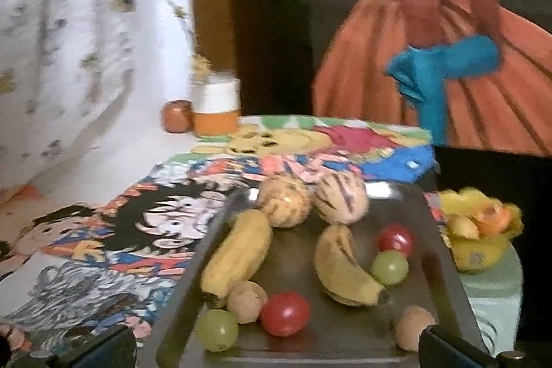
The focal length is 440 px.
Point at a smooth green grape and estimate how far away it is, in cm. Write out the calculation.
Pixel: (218, 330)
Opposite edges: (213, 353), (218, 308)
Apparent span = √((218 − 213)² + (353 − 308)²) = 45 px
Real span ≈ 2.8 cm
Depth = focal length × real span ÷ apparent span = 440 × 2.8 ÷ 45 = 27.4 cm
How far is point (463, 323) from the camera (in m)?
0.25
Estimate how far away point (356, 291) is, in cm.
28.3
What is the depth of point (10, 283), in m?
0.33
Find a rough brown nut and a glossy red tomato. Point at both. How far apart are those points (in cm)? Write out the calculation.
Rough brown nut: at (244, 299), depth ≈ 28.3 cm
Glossy red tomato: at (285, 313), depth ≈ 27.0 cm
Gap in the image plane ≈ 2.7 cm
Depth gap = 28.3 − 27.0 = 1.3 cm
Total distance = √(gap in the image plane² + depth gap²) = √(2.7² + 1.3²) = 3.0 cm
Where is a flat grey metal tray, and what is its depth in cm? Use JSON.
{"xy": [308, 365], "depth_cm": 25.1}
